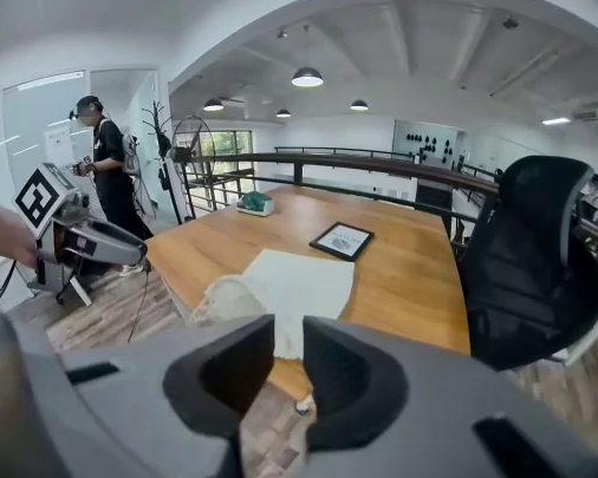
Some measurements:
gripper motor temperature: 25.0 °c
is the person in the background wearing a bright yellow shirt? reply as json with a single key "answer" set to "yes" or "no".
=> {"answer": "no"}
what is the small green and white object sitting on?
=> the wooden table
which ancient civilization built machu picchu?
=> machu picchu was built by the inca.
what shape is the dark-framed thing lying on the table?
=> a flat rectangle
What's the as-the-crow-flies distance from the point at (223, 125) to the spot seen at (300, 285), in feet?
=> 22.7
checking depth order, the point at (285, 195) or the spot seen at (300, 285) nearer the camera?
=> spot seen at (300, 285)
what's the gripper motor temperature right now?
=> 25.0 °c
